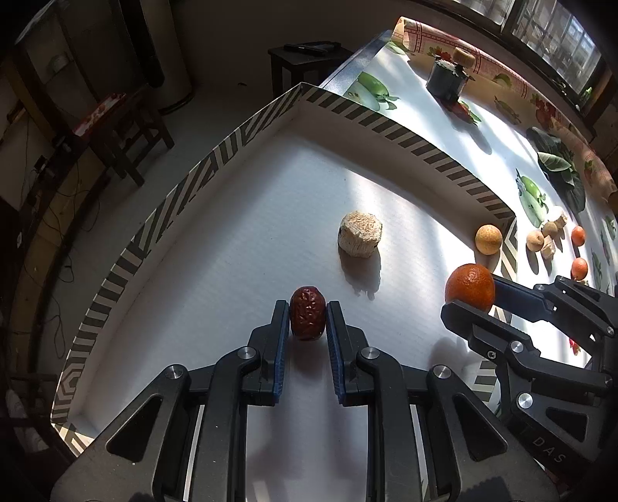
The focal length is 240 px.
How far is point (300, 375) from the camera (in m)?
0.126
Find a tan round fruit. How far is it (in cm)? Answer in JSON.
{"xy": [488, 239], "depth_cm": 15.1}
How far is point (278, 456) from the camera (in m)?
0.105
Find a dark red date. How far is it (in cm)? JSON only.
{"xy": [308, 304], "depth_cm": 11.7}
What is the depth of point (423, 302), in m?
0.148
